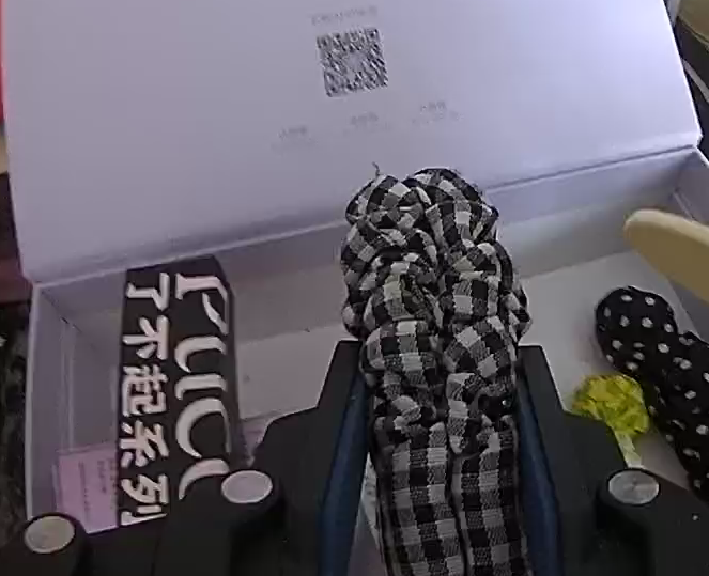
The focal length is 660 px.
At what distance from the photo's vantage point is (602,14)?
18.9 cm

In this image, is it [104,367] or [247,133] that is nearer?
[247,133]

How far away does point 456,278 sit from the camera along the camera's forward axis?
114 mm

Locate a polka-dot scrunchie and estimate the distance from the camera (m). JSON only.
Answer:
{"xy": [681, 409], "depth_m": 0.183}

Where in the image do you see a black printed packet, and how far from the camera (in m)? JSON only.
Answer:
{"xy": [168, 388], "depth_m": 0.145}

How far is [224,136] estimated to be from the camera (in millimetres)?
183

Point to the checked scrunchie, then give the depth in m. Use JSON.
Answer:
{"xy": [435, 323], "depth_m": 0.111}

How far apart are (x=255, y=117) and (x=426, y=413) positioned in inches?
4.44

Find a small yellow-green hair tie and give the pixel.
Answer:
(613, 403)

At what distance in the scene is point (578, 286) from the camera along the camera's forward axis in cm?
23.2

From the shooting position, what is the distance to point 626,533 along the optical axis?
7.3cm

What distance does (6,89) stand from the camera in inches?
7.04

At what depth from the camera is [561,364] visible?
0.217 metres

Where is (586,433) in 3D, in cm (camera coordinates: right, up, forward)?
(3.3, -2.2, 9.1)

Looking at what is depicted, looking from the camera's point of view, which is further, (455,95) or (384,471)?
(455,95)

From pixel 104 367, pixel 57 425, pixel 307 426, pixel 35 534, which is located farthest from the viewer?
pixel 104 367

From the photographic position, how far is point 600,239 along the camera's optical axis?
0.226m

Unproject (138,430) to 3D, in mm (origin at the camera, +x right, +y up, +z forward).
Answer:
(-48, -32, 139)

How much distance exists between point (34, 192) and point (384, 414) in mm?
134

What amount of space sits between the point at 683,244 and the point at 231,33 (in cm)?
14.0
